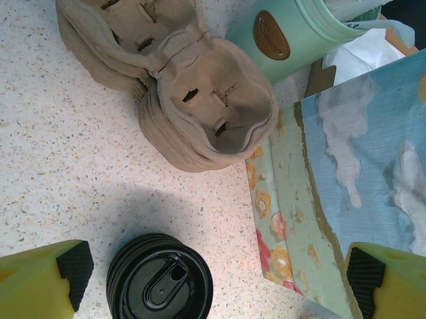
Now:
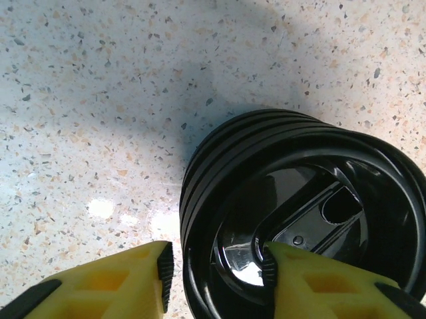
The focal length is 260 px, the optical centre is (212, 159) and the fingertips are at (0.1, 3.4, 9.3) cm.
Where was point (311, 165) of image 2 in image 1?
[164, 256]
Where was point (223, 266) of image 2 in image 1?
[128, 308]
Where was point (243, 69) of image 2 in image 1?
[139, 213]
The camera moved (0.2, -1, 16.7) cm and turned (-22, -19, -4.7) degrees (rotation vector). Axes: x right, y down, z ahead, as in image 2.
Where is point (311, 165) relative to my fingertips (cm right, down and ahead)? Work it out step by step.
Match in image 1: (164, 256)
Lens distortion: small
Without the rotation = (164, 256) rotated by (22, 19, 4.7) degrees = (249, 151)
Disparity in x = 249 - 311 = -62 px
Pixels from centre = 249 - 212 = 37 px
Depth = (focal length * move right - pixels from centre * move ahead) / disparity = (260 * 0.2 - 37 * 16.7) / (-62) = (52 - 617.9) / (-62) = -565.9 / (-62) = 9.1 cm
Right of the camera = (x - centre x) * depth / focal length = (311 - 212) * 9.1 / 260 = 3.5 cm
Down from the camera = (y - centre y) * depth / focal length = (165 - 159) * 9.1 / 260 = 0.2 cm
From the fingertips = (right, down, depth) - fingertips = (3.5, 0.2, 9.1) - (0.1, 3.4, 9.3) = (3.4, -3.2, -0.2) cm
Is that point where the fingertips would close? no
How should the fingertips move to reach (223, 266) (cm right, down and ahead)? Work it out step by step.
Match in image 1: (128, 308)
Lens distortion: small
Without the rotation = (128, 308) rotated by (22, 19, 4.7) degrees = (216, 187)
Disparity in y = 187 - 266 = -79 px
Pixels from centre = 187 - 159 = 28 px
Depth = (focal length * move down - pixels from centre * move ahead) / disparity = (260 * (-1) - 28 * 16.7) / (-79) = (-260 - 467.6) / (-79) = -727.6 / (-79) = 9.2 cm
Right of the camera = (x - centre x) * depth / focal length = (223 - 212) * 9.2 / 260 = 0.4 cm
Down from the camera = (y - centre y) * depth / focal length = (266 - 159) * 9.2 / 260 = 3.8 cm
From the fingertips = (right, down, depth) - fingertips = (0.4, 3.8, 9.2) - (0.1, 3.4, 9.3) = (0.3, 0.4, -0.1) cm
Is that point where the fingertips would close? yes
